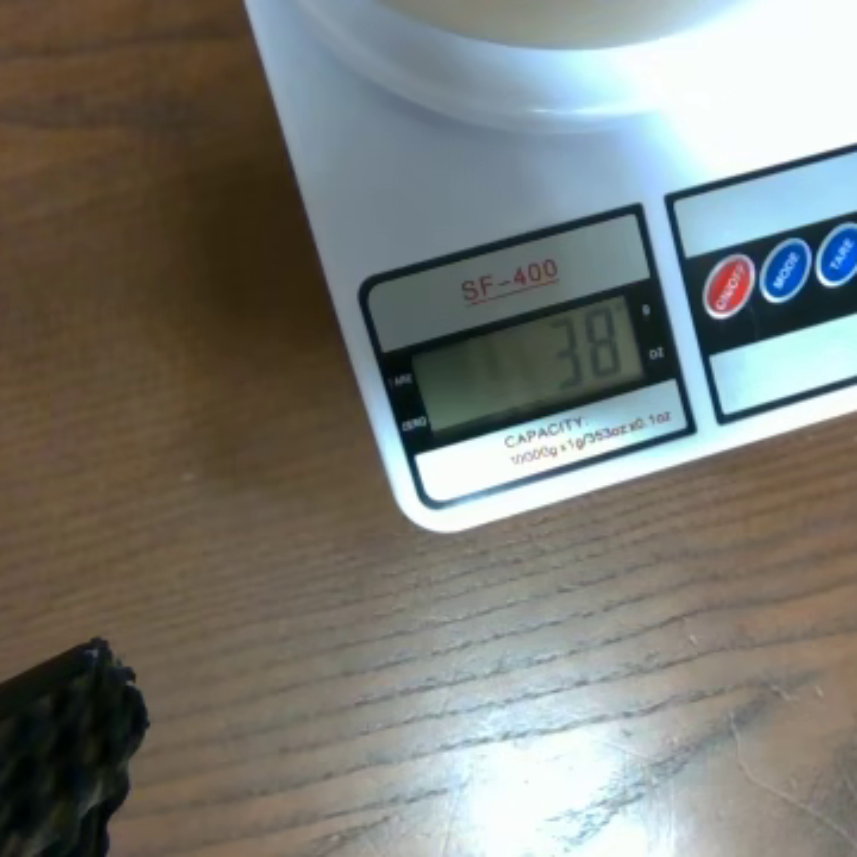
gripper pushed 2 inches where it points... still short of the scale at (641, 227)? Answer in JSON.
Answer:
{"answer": true}
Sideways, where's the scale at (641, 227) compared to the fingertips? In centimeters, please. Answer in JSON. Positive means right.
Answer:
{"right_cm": 3.0}
